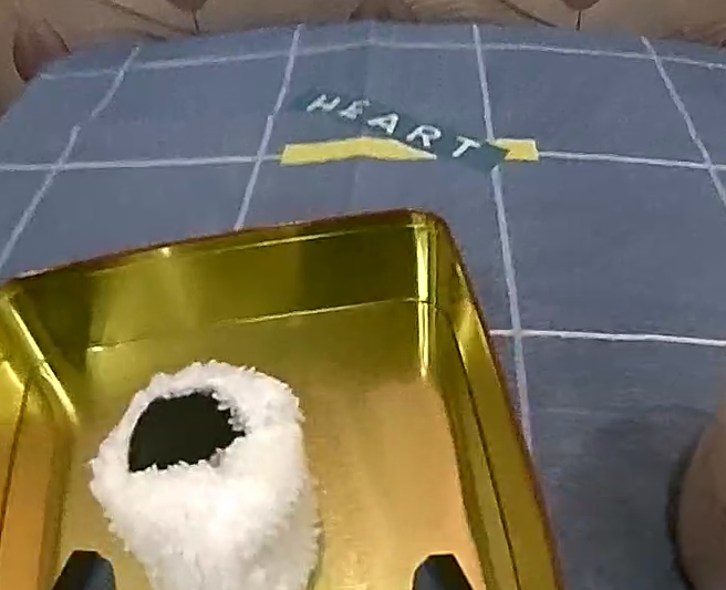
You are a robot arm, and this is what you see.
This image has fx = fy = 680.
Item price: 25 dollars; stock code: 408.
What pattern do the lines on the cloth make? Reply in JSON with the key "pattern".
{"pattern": "grid"}
Now determine: the surface at (512, 221) or the gold tin located at (507, 417), which is farther from the camera? Reply in plain English.
For the surface at (512, 221) versus the gold tin located at (507, 417), the deeper object is the surface at (512, 221).
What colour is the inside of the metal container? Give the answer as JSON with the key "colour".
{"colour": "gold"}
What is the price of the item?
25 dollars
At what distance from the camera does the tablecloth located at (605, 238) appear? Reply in plain English.
Relative to the camera, the tablecloth located at (605, 238) sits at a depth of 0.301 metres.
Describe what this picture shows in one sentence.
A fluffy white item with a dark patch sits in a shiny gold tin on a blue-grey cloth with white lines, with a strip reading HEART and some yellow pieces lying beyond it.
What distance is there between the gold tin located at (507, 417) and the surface at (355, 205)? Reply in plain English.
The Euclidean distance from the gold tin located at (507, 417) to the surface at (355, 205) measures 0.172 metres.
More than 0.1 metres between the camera and the white fluffy pouch located at (213, 505)? (yes/no)
Yes.
